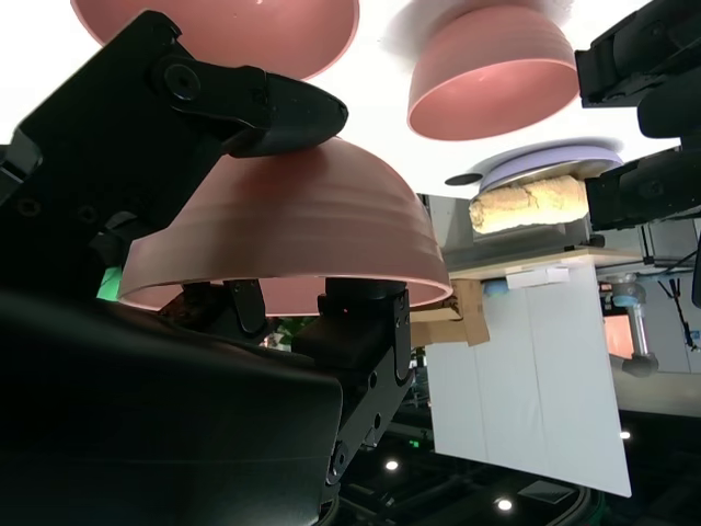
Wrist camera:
Which one is less deep in the scene, the surface at (32,273) or the surface at (552,77)?
Measured from the camera, the closer of the surface at (32,273) and the surface at (552,77) is the surface at (32,273).
quick q: the surface at (651,191) farther from cam than the surface at (48,125)? Reply YES or NO.
YES.
Depth reading at the surface at (317,270)? Report lengths in metres.
The surface at (317,270) lies at roughly 0.120 meters from the camera.
What's the difference between how far the surface at (615,439) is and how far the surface at (569,212) is from the camera? Report lengths in metres.
The front-to-back separation from the surface at (569,212) back to the surface at (615,439) is 1.032 meters.
